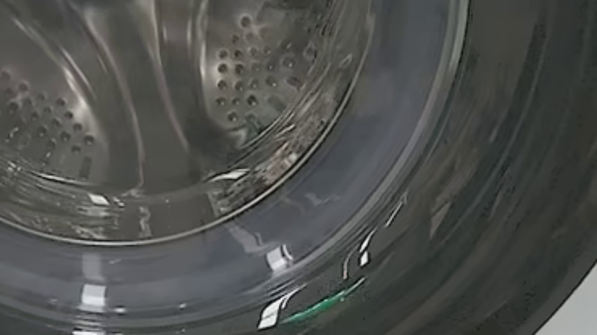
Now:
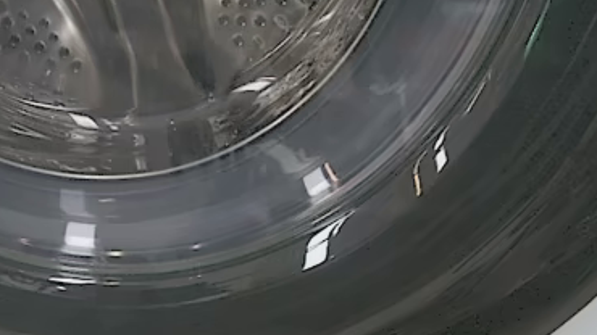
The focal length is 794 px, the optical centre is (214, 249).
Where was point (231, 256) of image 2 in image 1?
[217, 310]
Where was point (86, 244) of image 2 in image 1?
[98, 302]
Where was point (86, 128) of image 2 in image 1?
[97, 204]
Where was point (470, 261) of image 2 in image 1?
[415, 316]
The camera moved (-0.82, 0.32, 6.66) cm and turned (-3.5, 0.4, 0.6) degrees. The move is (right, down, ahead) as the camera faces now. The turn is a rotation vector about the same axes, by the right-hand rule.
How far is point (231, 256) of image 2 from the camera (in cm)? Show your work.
In image 1: (217, 310)
Lens distortion: small
With the camera's turn undone = (217, 310) rotated by (3.5, -0.4, -0.6) degrees = (212, 261)
Parallax in x = 212 − 231 = -19 px
Pixels from centre = 212 − 214 = -2 px
Depth = (focal length × move right − pixels from centre × move ahead) ÷ parallax = (794 × (-0.82) − (-2) × 6.66) ÷ (-19) = (-651.08 − (-13.32)) ÷ (-19) = -637.76 ÷ (-19) = 33.6 cm
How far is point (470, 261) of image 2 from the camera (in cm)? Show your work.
In image 1: (415, 316)
Lens distortion: small
With the camera's turn undone = (415, 316) rotated by (3.5, -0.4, -0.6) degrees = (409, 265)
Parallax in x = 409 − 470 = -61 px
Pixels from centre = 409 − 214 = 195 px
Depth = (focal length × move right − pixels from centre × move ahead) ÷ parallax = (794 × (-0.82) − 195 × 6.66) ÷ (-61) = (-651.08 − 1298.7) ÷ (-61) = -1949.78 ÷ (-61) = 32.0 cm
